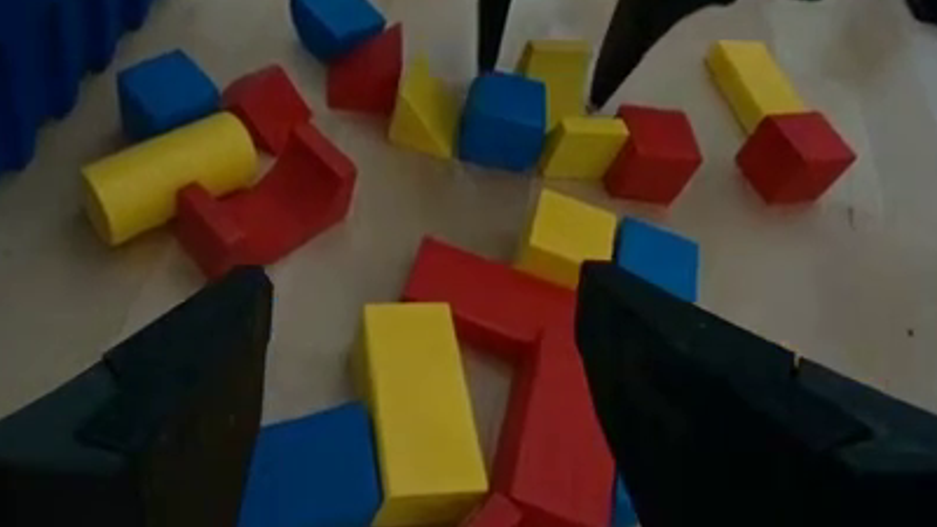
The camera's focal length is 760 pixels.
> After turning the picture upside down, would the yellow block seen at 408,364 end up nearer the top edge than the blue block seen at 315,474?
No.
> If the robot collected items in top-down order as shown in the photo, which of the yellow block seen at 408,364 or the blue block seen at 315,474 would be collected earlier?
The yellow block.
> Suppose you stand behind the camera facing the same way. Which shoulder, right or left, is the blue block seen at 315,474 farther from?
Right.
